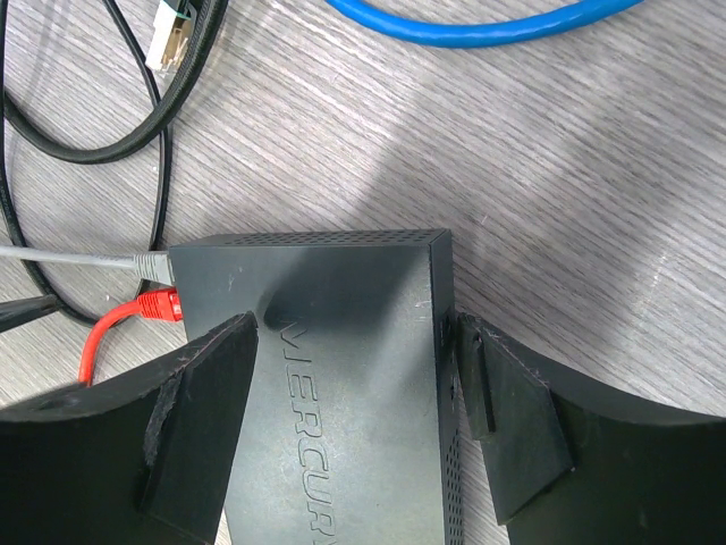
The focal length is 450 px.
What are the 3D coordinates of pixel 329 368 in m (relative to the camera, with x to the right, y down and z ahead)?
(-0.012, 0.032, 0.148)

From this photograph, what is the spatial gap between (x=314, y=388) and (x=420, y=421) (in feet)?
0.124

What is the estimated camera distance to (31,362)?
26.9 centimetres

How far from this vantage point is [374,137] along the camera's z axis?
147 mm

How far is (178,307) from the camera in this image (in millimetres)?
181

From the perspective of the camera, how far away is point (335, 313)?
14.1 centimetres

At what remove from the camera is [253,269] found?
150mm

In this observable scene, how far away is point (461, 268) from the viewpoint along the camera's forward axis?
0.147 m

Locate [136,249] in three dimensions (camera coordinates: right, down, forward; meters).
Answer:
(-0.106, -0.011, 0.205)

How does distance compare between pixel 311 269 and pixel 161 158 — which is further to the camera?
pixel 161 158

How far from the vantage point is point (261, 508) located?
18.2 centimetres

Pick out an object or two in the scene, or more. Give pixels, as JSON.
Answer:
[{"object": "bright blue cable", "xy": [489, 28]}]

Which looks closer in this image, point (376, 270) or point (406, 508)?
point (376, 270)

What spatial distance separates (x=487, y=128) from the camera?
13.2cm

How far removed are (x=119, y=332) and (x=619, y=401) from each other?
0.744 ft

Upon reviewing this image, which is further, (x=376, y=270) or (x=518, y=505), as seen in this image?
(x=376, y=270)

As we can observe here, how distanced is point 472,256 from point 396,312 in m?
0.034

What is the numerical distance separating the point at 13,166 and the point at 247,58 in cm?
15.4
